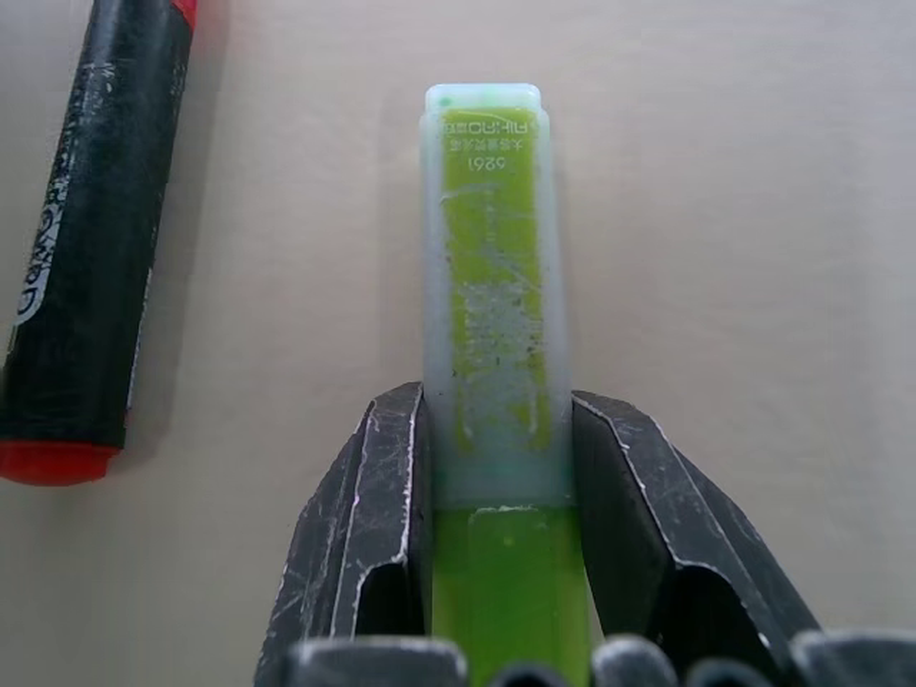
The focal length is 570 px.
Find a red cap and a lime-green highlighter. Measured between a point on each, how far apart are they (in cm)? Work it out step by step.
Red cap: at (49, 464), depth ≈ 9.3 cm
Lime-green highlighter: at (510, 586), depth ≈ 8.3 cm
Difference across the image ≈ 7.7 cm
Depth difference = 9.3 - 8.3 = 1.0 cm
Straight-line distance = √(difference across the image² + depth difference²) = √(7.7² + 1.0²) = 7.8 cm
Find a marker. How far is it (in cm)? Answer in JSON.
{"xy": [75, 342], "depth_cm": 9.5}
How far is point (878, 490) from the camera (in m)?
0.103
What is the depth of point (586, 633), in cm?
8.4
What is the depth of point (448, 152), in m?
0.096
